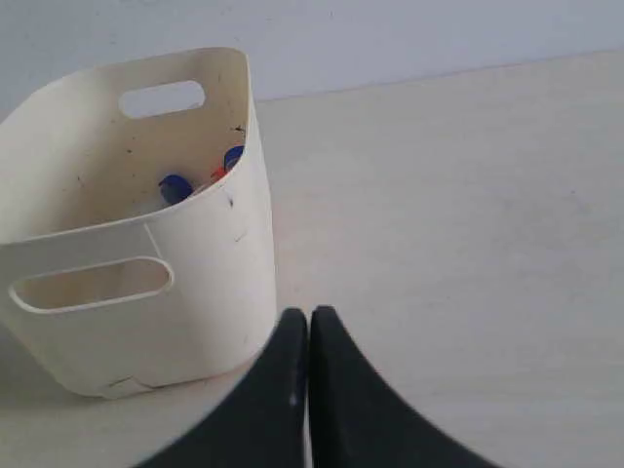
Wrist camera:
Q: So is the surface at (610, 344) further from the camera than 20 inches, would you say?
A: No.
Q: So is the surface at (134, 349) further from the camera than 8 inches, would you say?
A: Yes.
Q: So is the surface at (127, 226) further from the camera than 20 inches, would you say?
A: No.
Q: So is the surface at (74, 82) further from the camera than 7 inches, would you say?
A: Yes.
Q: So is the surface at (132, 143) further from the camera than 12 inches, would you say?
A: Yes.
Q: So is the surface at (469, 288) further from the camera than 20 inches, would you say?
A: No.
